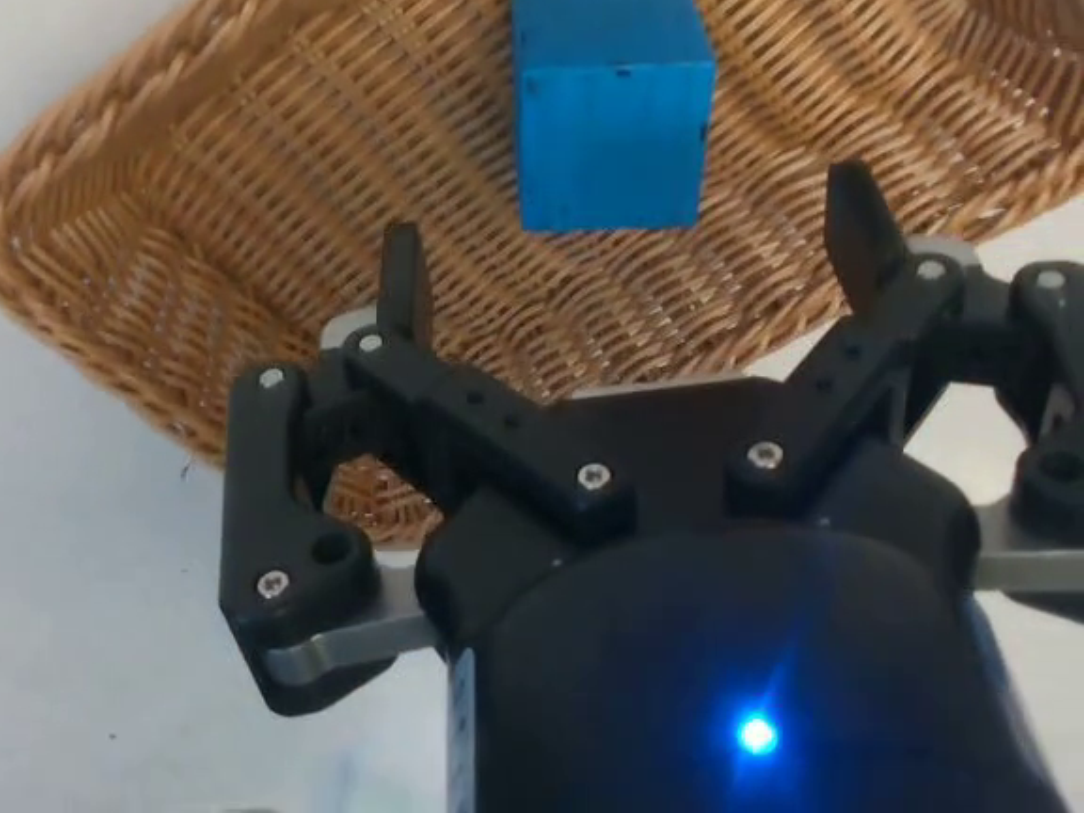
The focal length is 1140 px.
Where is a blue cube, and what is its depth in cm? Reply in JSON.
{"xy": [614, 55], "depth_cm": 29.5}
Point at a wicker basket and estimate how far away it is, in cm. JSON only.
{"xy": [177, 224], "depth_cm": 37.8}
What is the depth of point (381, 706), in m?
0.59
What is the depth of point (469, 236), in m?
0.38
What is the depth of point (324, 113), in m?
0.35
